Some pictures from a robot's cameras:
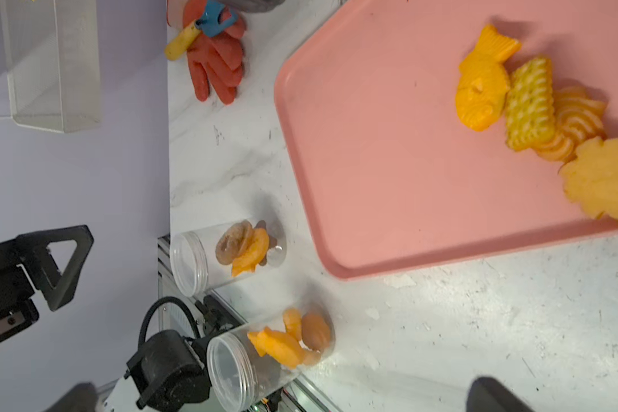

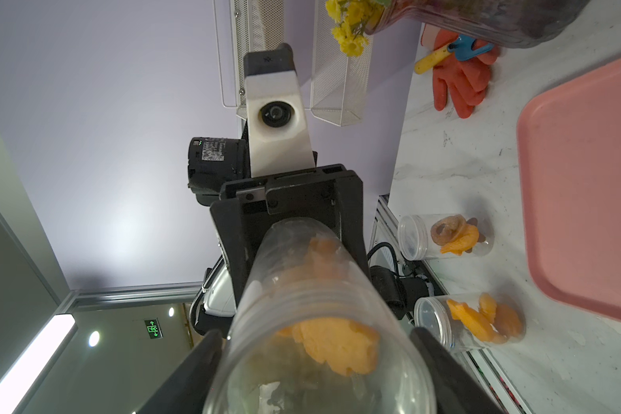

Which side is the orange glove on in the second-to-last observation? left
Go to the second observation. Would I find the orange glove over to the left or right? right
